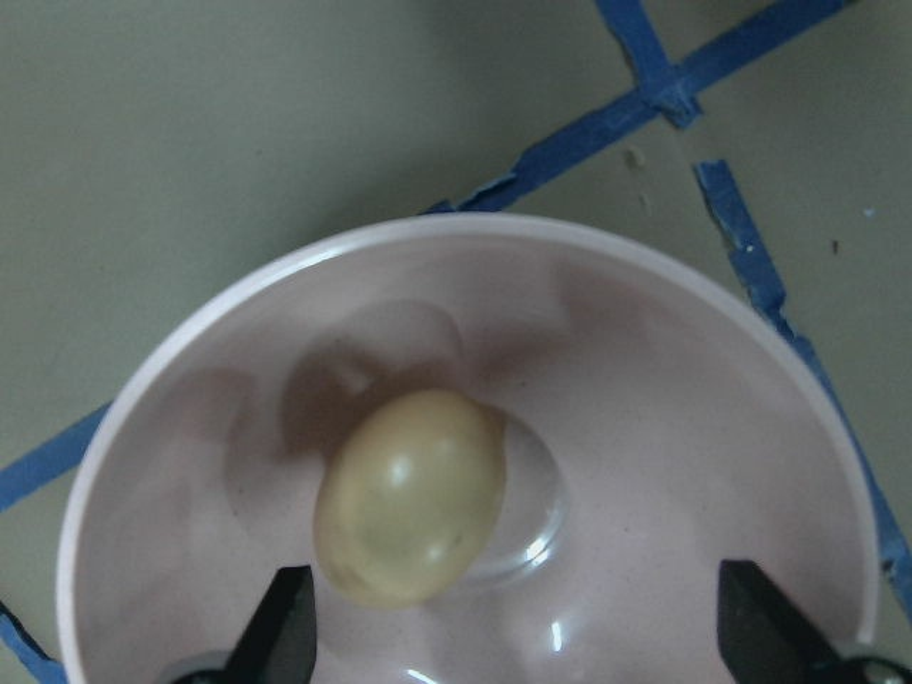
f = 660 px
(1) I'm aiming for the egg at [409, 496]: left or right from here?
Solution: left
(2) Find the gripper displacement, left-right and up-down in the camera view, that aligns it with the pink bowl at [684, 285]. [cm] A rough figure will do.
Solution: right by 4, up by 7
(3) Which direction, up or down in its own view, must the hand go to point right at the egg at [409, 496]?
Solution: up
